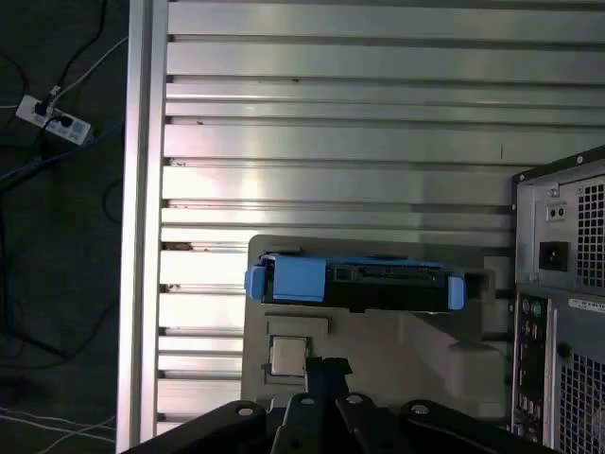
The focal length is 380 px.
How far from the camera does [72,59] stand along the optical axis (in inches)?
47.79

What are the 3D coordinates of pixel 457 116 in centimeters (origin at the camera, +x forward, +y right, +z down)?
(35.8, 15.1, -11.0)

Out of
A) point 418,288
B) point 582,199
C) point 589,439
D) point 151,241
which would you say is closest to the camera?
point 418,288

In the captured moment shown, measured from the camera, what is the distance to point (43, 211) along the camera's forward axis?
1187 mm

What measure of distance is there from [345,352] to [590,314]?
187 mm

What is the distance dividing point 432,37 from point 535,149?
0.483 feet

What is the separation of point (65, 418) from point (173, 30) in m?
1.28

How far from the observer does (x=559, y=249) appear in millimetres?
304

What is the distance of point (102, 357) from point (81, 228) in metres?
0.42

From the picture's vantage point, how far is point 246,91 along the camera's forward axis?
1.180 ft

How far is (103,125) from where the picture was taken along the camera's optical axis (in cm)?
120.4

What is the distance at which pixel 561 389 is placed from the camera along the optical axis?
0.28 meters

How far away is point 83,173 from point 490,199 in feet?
4.01

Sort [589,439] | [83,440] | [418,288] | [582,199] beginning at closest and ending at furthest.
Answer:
[418,288]
[589,439]
[582,199]
[83,440]

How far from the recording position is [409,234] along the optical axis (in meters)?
0.35

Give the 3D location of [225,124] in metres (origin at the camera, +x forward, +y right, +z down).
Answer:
(0.359, -0.072, -0.102)

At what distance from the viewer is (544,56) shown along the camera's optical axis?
361mm

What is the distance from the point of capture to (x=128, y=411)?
0.34 meters

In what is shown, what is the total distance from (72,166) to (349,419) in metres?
1.35

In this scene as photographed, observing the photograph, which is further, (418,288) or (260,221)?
(260,221)

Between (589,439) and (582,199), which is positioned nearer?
(589,439)

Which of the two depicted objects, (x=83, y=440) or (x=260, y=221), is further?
(x=83, y=440)

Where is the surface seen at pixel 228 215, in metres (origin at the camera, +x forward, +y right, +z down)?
(0.355, -0.068, -0.015)
